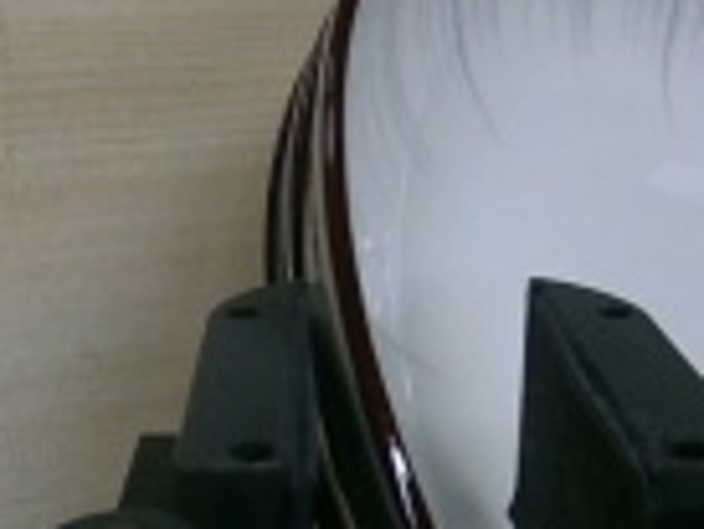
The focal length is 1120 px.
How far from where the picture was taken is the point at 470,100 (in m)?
0.17

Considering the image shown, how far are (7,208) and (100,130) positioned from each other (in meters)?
0.02

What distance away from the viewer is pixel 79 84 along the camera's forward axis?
0.17m

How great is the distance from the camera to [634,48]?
19.4cm

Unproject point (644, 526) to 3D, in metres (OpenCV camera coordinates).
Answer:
(0.019, 0.017, 0.072)

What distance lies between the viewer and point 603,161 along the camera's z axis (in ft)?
0.61

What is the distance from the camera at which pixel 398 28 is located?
160 millimetres

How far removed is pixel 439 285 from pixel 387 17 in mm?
38

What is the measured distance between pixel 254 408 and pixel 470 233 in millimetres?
87

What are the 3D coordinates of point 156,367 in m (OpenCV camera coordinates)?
(-0.026, 0.014, 0.150)

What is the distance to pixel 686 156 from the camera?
19.7cm

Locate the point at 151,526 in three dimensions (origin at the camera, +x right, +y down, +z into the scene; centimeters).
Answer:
(-1.3, 1.7, 6.9)

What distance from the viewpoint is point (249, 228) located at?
0.17 meters

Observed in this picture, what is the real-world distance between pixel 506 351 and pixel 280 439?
0.277 feet

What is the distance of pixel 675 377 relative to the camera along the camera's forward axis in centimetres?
8.4

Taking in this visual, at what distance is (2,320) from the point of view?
0.14 m

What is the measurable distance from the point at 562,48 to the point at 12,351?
0.330 feet
